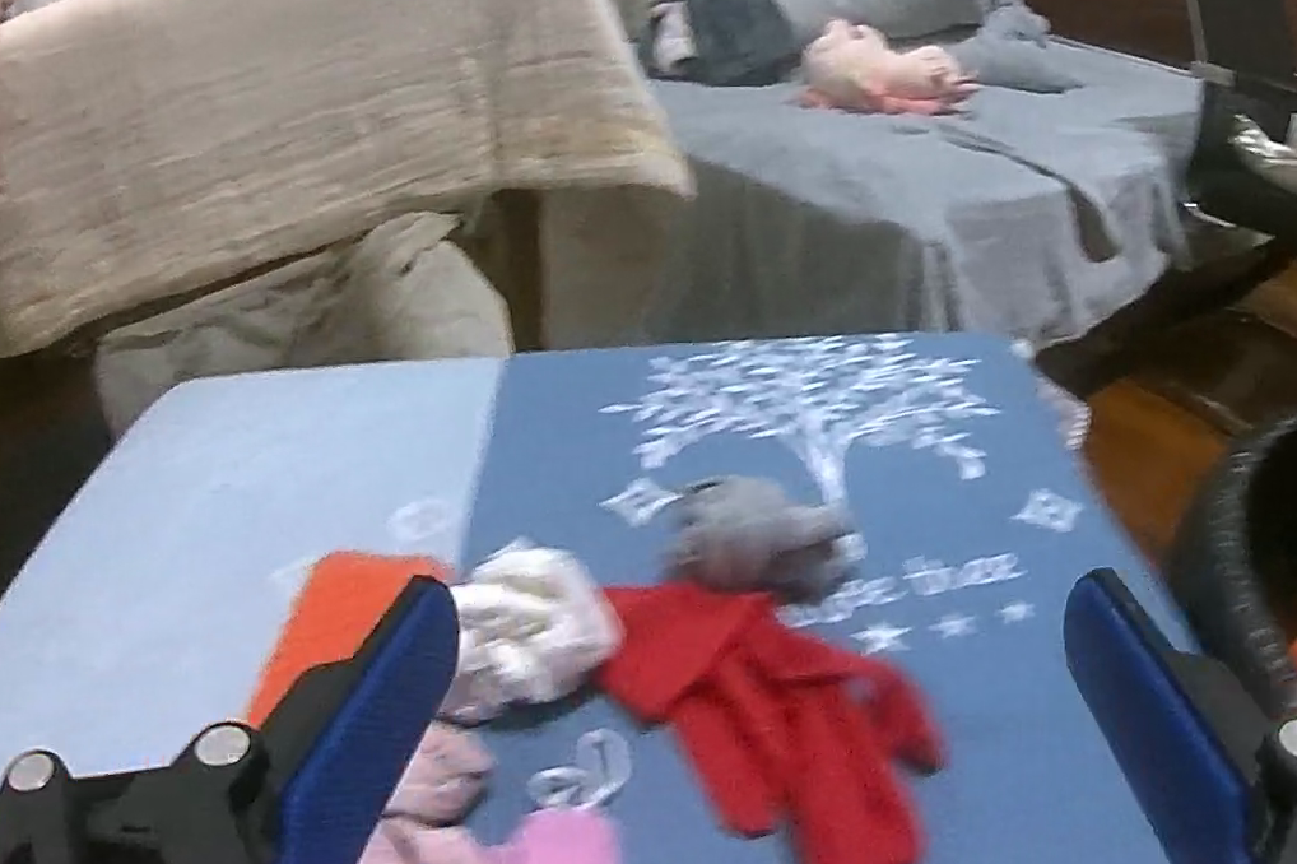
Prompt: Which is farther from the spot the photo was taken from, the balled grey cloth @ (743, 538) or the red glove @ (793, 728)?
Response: the balled grey cloth

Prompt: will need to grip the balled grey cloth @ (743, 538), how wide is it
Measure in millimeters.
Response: 42 mm

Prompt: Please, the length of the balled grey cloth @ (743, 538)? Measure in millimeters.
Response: 66 mm

